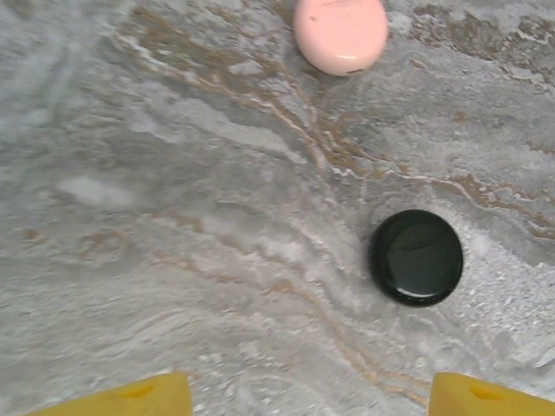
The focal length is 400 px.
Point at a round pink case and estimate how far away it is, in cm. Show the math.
Location: (340, 34)
Edge pixels: (296, 38), (387, 38)
Size in the image = 387 - 296 = 91 px
Physical size ~ 4.6 cm
Distance = focal length * physical size / size in the image = 400 * 4.6 / 91 = 20.2 cm
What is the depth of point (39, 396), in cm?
17.5
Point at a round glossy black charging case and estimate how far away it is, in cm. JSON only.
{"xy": [415, 257], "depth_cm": 19.7}
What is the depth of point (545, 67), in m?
0.242
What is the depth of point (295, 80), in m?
0.213
